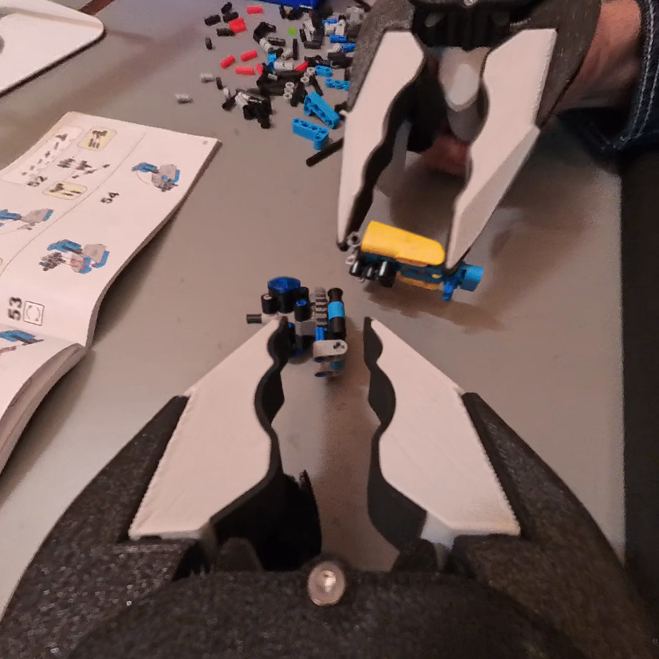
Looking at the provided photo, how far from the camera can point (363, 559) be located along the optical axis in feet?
0.466

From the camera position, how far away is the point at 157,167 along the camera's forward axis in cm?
26.2

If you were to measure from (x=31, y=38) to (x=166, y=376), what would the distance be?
1.245ft

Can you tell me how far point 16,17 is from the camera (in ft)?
1.184

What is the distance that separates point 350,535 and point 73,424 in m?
0.142

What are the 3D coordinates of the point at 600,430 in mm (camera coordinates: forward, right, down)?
(171, 135, 51)

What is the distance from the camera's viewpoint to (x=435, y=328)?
0.658ft

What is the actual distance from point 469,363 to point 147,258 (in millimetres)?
201

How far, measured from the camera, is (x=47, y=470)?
0.520 feet

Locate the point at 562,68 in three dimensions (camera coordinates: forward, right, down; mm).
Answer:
(148, 93, -103)

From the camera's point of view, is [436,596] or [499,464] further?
[499,464]

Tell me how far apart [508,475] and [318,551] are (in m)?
0.106

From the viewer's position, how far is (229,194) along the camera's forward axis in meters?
0.253

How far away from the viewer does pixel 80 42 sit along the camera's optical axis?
13.50 inches

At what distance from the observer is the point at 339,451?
165 millimetres

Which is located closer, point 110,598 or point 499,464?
point 110,598

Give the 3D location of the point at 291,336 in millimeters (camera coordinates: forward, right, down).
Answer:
(173, -18, 5)

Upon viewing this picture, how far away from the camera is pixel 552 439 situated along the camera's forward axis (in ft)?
0.554

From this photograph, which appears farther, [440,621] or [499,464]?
[499,464]

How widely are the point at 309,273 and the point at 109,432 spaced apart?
0.136 meters

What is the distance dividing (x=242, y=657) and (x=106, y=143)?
13.05 inches
